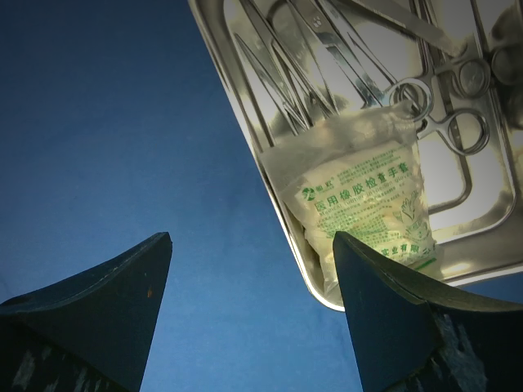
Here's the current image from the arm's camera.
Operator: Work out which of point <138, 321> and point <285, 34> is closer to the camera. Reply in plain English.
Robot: The nearer to the camera, of point <138, 321> and point <285, 34>, is point <138, 321>.
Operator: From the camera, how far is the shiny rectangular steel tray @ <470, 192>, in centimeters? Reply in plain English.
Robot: Looking through the camera, the shiny rectangular steel tray @ <470, 192> is about 22.2 cm away.
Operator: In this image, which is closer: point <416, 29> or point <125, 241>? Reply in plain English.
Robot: From the camera's viewpoint, the closer of point <416, 29> and point <125, 241> is point <416, 29>.
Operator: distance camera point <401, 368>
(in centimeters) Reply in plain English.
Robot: The depth of point <401, 368> is 7.7 cm.
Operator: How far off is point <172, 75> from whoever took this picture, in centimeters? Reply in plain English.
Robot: Relative to the camera, point <172, 75> sits at a depth of 23.2 cm.
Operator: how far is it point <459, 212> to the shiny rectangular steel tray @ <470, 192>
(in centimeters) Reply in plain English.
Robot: The direct distance between point <459, 212> and the shiny rectangular steel tray @ <470, 192> works out to 1.6 cm.
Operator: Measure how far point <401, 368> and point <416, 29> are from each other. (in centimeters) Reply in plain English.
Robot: The segment joining point <401, 368> and point <416, 29> has a length of 19.8 cm.
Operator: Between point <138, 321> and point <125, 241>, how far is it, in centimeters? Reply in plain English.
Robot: The real-world distance between point <125, 241> and point <138, 321> is approximately 18.1 cm.
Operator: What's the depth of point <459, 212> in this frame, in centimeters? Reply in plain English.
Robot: Relative to the camera, point <459, 212> sits at a depth of 22.7 cm.
